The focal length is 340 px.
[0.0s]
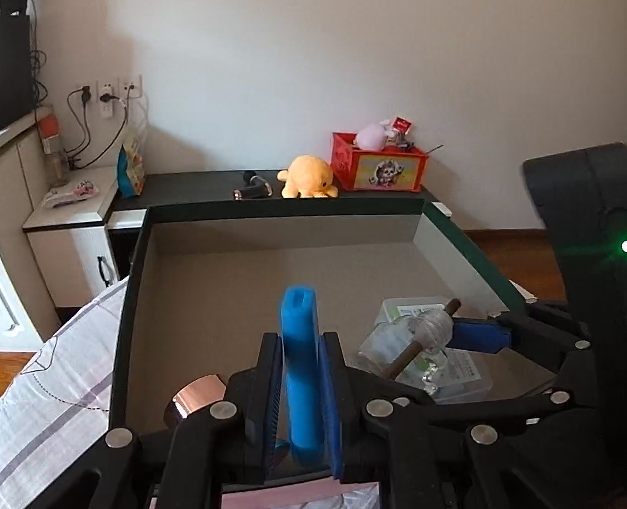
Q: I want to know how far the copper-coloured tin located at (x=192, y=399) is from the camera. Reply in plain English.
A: Somewhere near 154 mm.
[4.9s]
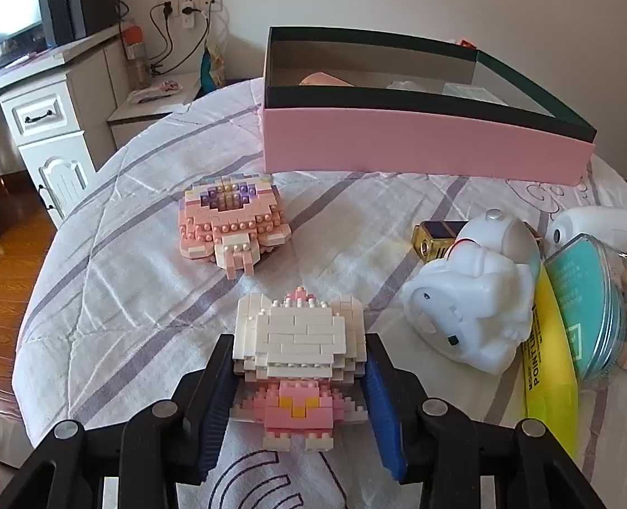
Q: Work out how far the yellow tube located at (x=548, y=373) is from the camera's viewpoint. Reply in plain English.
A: Looks like 105 mm.
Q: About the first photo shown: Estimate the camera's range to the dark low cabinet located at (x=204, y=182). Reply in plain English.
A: I'd estimate 1168 mm.
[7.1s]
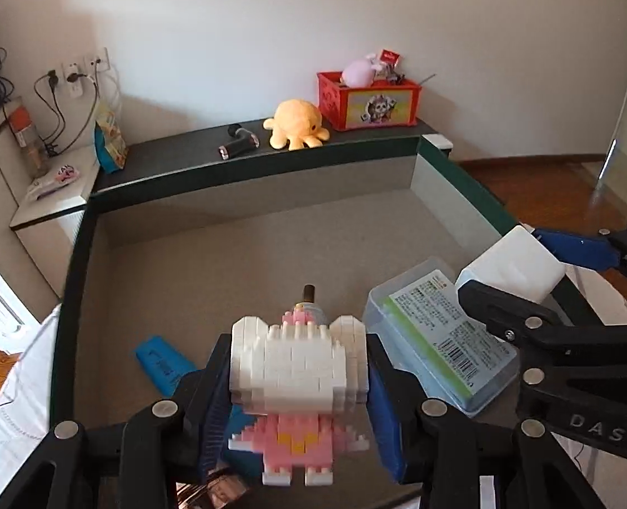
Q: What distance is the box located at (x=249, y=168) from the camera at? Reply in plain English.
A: It's about 249 mm away.
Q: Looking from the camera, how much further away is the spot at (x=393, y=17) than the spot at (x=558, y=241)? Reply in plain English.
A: Approximately 922 mm.
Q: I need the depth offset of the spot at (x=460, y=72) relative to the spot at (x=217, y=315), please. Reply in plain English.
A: About 1109 mm.
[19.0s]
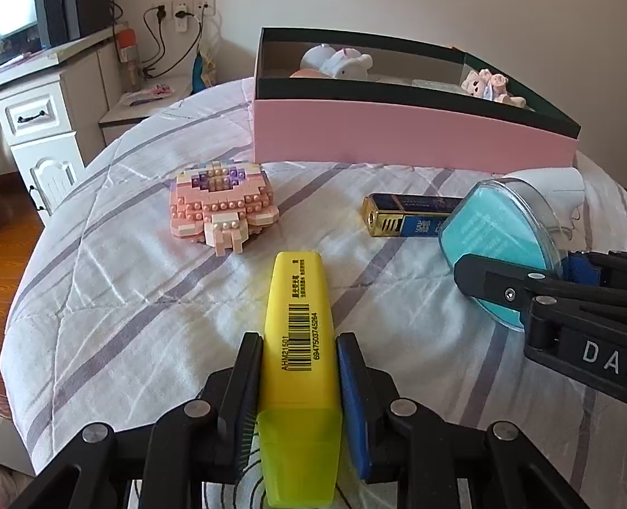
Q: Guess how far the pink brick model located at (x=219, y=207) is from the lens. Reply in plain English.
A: The pink brick model located at (x=219, y=207) sits about 150 mm away.
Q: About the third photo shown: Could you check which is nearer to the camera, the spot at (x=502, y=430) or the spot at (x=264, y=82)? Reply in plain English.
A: The spot at (x=502, y=430) is closer to the camera.
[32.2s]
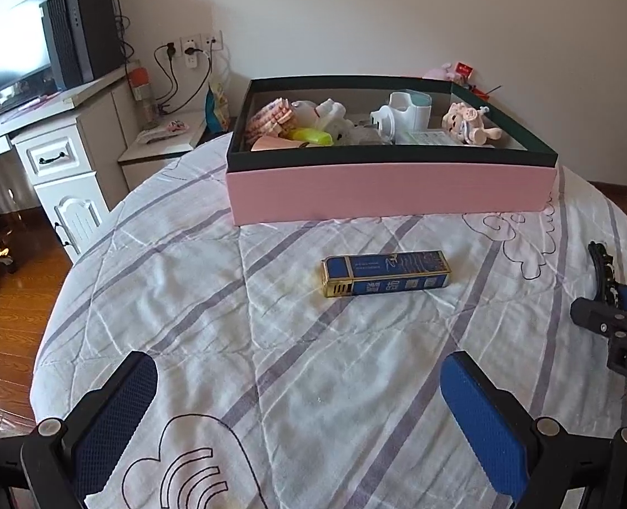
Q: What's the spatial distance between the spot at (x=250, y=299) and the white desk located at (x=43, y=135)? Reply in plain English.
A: Just about 1059 mm.
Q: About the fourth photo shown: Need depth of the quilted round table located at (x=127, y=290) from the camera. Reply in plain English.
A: 134 mm, roughly.
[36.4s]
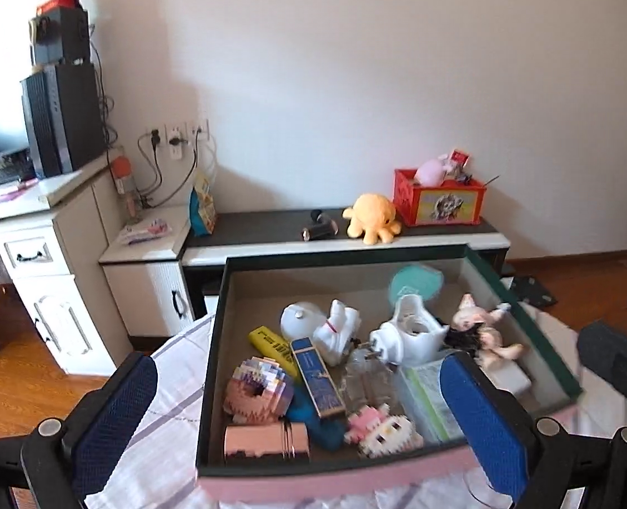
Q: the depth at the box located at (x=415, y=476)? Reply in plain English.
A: Looks like 189 mm.
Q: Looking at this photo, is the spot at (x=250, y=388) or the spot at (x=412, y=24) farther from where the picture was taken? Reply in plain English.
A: The spot at (x=412, y=24) is the farther one.
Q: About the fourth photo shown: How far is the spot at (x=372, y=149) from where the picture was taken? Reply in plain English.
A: 225 mm, roughly.
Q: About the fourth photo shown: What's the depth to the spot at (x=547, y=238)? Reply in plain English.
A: 125 mm from the camera.
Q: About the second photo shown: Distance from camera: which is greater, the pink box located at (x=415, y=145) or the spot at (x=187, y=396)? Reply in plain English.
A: The pink box located at (x=415, y=145) is the more distant one.
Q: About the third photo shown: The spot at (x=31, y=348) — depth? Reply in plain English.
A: The depth is 182 mm.
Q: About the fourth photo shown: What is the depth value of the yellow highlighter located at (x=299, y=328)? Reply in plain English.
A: Roughly 116 mm.
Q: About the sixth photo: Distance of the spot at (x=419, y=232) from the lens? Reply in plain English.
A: Its depth is about 1211 mm.
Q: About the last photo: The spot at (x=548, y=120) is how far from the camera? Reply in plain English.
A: I'd estimate 1312 mm.
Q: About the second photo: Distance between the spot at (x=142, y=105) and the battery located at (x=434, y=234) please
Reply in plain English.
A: roughly 1150 mm
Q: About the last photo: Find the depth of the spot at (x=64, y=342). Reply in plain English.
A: Approximately 968 mm.
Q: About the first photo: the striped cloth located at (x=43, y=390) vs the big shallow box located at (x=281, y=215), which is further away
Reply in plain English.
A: The big shallow box is further away.
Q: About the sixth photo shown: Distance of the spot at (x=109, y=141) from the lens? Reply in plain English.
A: 1149 mm.
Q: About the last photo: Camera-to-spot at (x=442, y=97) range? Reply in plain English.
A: Its depth is about 1238 mm.
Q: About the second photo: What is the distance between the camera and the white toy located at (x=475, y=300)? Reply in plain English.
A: The depth is 106 mm.
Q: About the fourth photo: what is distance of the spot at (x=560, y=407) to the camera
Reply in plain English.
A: Close to 108 mm.
